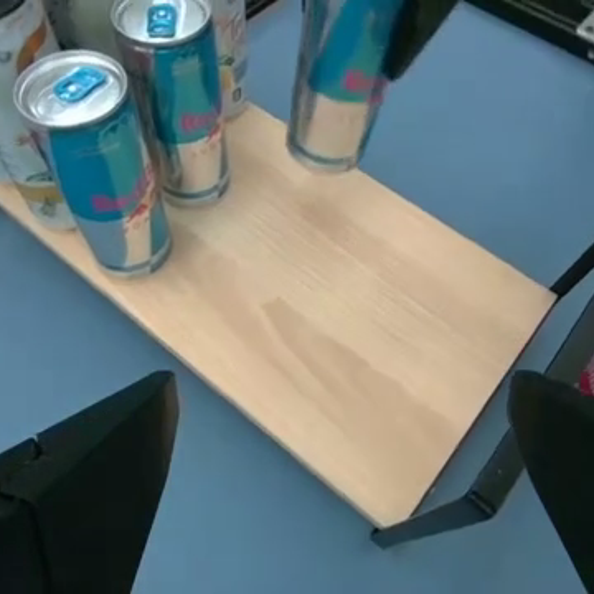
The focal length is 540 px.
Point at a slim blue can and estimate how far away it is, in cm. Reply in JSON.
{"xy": [76, 106], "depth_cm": 24.9}
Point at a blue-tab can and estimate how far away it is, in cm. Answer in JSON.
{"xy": [164, 27], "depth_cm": 28.0}
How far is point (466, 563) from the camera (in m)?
0.324
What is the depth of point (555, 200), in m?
0.468
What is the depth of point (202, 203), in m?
0.382
